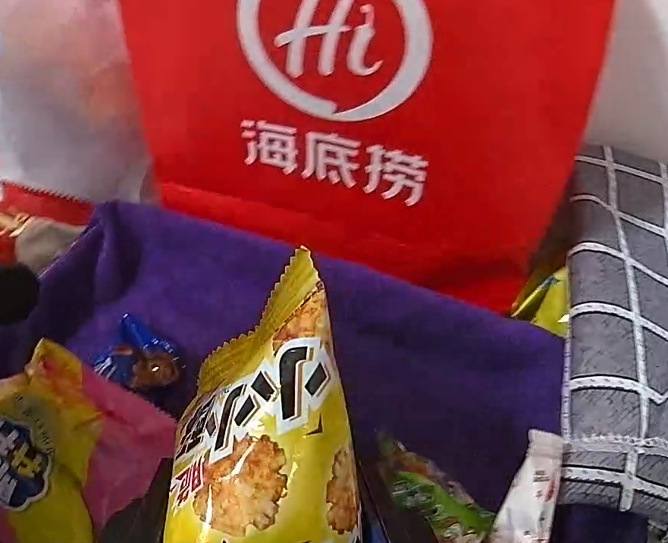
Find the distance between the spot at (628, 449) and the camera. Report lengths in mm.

159 mm.

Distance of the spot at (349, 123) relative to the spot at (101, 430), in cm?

Looks like 16.9 cm.

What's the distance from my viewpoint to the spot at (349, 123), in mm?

I'd say 210 mm.

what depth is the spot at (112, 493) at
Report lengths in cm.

14.9 cm from the camera.

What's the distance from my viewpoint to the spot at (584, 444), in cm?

It's about 17.0 cm away.

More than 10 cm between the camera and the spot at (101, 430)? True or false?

true

